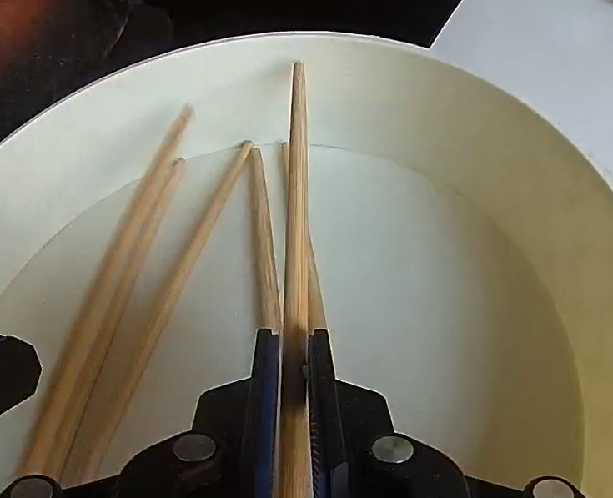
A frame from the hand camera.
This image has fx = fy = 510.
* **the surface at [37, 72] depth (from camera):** 24 centimeters
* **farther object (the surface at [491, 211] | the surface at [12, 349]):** the surface at [491, 211]
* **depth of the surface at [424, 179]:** 21 centimeters
